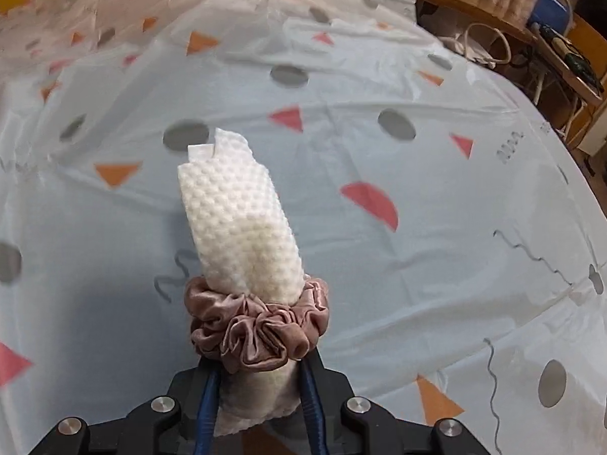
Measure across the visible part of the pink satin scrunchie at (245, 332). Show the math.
Physical size ~ 4.7 cm
Edges: (191, 325), (327, 325)
Apparent size = 327 - 191 = 136 px
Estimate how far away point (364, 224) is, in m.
0.164
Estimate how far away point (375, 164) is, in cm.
18.2
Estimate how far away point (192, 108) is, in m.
0.198
